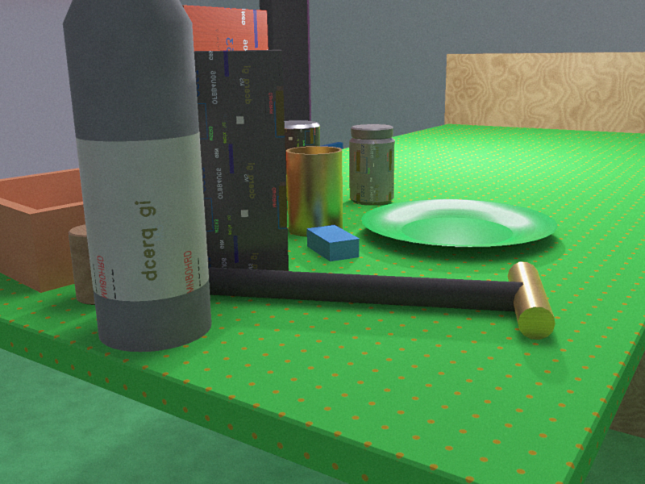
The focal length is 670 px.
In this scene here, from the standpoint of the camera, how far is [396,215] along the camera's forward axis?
0.844 meters

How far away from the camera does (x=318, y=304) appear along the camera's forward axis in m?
0.583

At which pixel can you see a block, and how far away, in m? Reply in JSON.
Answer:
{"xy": [333, 243], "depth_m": 0.697}

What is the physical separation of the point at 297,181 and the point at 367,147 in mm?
177

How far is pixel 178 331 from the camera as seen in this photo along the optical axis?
0.501m

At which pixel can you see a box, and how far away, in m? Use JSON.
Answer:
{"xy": [243, 158], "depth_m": 0.601}

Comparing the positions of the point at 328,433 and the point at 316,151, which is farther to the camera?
the point at 316,151

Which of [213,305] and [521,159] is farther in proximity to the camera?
[521,159]

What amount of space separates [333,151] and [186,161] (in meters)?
0.359

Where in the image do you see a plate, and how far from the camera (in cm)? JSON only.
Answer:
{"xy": [459, 223], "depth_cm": 82.7}

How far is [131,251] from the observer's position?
475mm

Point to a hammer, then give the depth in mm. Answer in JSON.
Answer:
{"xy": [399, 291], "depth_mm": 563}

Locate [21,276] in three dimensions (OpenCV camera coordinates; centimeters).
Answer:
(-28.9, 3.3, 64.6)

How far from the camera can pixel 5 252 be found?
0.661 m

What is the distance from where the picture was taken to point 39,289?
62.2cm

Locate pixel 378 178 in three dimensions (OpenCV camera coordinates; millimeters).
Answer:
(78, -88, 933)

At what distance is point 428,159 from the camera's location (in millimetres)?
1335

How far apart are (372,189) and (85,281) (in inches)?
18.13

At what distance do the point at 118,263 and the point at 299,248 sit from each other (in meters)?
0.297

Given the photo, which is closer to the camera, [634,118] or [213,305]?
[213,305]

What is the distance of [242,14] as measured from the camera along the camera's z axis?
0.991m
